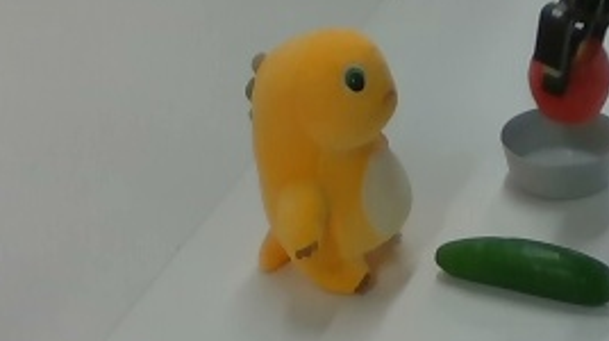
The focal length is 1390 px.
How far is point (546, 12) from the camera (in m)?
1.18
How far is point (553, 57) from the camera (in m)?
1.21
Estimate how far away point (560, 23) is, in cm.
118.0
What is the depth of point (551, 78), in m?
1.25
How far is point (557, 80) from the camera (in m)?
1.25
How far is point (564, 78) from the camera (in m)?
1.25
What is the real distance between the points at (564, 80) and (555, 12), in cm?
9.1
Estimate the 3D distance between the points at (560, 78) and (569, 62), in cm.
2.2
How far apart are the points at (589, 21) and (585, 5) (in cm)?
2.0
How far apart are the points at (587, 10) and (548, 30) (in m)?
0.04
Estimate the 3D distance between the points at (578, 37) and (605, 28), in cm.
7.4
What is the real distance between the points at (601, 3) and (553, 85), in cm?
8.9
